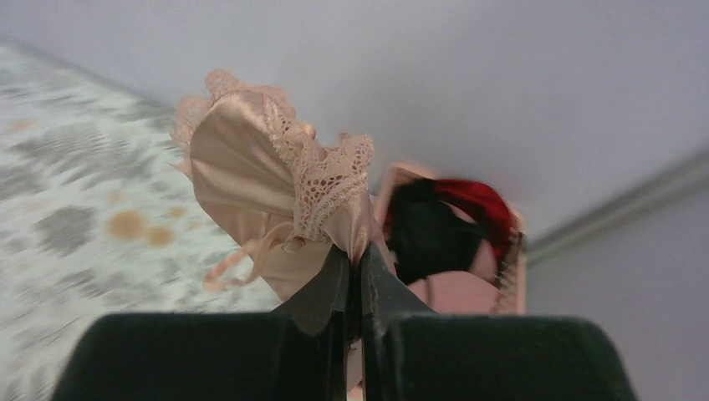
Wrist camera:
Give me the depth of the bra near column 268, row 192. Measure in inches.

5.8

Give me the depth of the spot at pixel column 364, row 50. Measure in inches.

14.4

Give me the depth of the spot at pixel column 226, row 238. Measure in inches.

18.2

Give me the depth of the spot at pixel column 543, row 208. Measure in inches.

19.7

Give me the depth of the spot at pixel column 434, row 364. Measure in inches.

1.2

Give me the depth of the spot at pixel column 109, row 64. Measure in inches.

19.2

